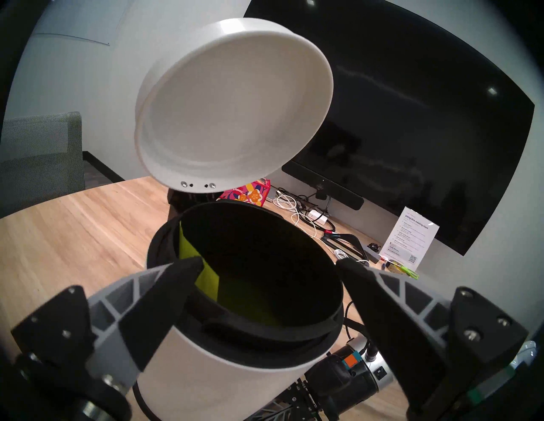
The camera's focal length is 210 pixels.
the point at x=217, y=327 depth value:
10 centimetres
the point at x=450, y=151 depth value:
85 centimetres
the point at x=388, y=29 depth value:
79 centimetres
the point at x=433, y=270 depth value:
110 centimetres
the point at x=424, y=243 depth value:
95 centimetres
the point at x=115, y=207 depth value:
50 centimetres
